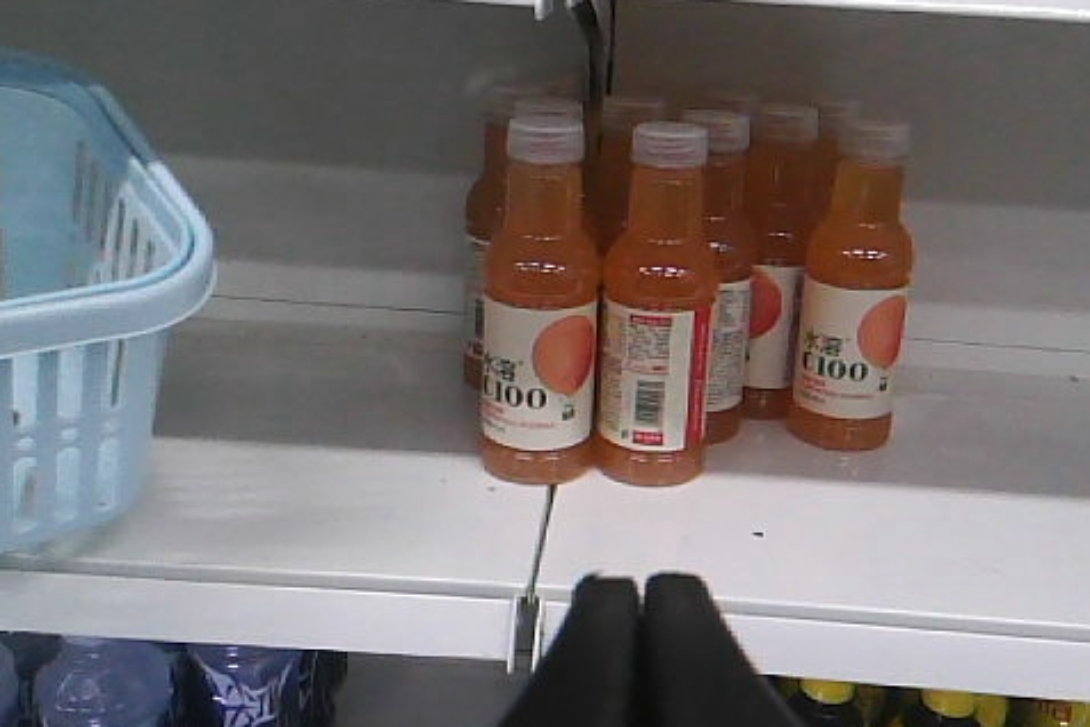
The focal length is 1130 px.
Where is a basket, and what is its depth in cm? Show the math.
Pixel: (58, 245)
Opposite edges: (61, 67), (61, 533)
Size in pixels = 533 - 67 = 466 px
Physical size ~ 22.6 cm
Depth = focal length * physical size / size in pixels = 1130 * 22.6 / 466 = 54.8 cm
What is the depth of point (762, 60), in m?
0.778
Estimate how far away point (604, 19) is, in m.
0.769
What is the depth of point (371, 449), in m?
0.658
